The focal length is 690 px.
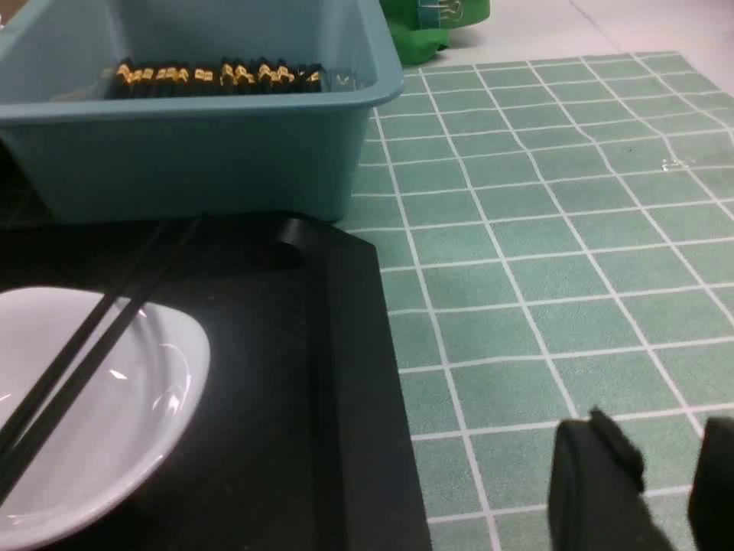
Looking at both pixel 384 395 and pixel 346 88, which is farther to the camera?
pixel 346 88

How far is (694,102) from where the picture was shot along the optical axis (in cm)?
53.0

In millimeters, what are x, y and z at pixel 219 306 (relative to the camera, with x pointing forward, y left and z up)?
(348, 73, -15)

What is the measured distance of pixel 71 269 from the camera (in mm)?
374

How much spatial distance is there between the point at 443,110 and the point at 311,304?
0.25m

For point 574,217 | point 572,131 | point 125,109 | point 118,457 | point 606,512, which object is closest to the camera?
point 606,512

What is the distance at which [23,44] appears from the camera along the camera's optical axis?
1.333ft

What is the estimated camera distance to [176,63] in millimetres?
558

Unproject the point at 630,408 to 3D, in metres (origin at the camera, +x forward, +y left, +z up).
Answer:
(0.291, -0.112, -0.056)

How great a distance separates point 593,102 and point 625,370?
0.964 ft

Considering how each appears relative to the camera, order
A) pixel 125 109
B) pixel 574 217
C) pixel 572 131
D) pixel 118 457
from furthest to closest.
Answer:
pixel 572 131, pixel 574 217, pixel 125 109, pixel 118 457

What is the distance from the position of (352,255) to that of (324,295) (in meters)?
0.03

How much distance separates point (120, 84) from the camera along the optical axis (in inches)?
20.42

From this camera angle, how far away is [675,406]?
29.0 centimetres

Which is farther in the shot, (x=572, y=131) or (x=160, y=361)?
(x=572, y=131)

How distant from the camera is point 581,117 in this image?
513mm

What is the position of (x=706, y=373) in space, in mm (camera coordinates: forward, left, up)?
(305, -151, -44)

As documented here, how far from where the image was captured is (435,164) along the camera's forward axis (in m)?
0.46

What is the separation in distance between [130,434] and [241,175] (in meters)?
0.15

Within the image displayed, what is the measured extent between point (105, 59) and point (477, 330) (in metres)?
0.36

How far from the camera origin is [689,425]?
282 mm

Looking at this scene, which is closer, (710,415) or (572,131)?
(710,415)

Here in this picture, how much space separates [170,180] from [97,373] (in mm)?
115
